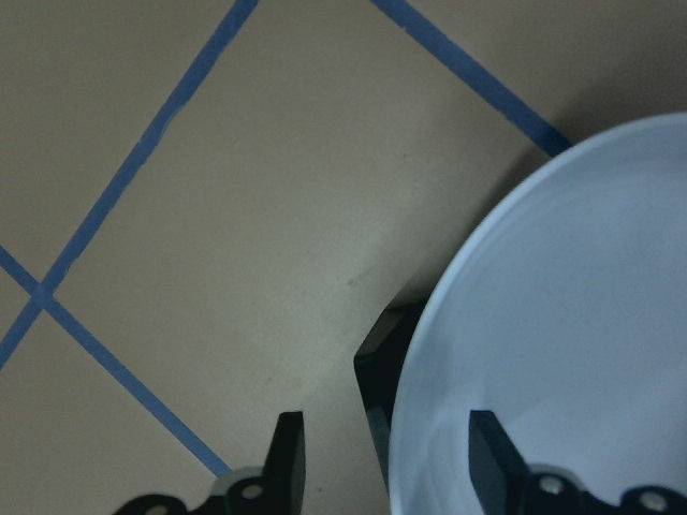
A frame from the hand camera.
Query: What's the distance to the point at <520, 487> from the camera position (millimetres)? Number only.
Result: 112
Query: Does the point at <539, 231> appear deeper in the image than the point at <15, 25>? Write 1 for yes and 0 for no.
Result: 0
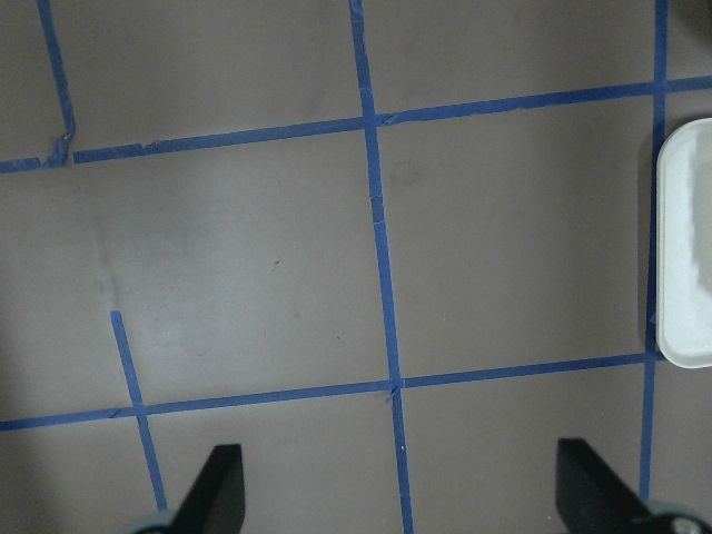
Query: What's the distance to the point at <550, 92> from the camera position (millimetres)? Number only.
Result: 421
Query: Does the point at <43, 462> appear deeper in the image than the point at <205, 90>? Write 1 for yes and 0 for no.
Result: 1
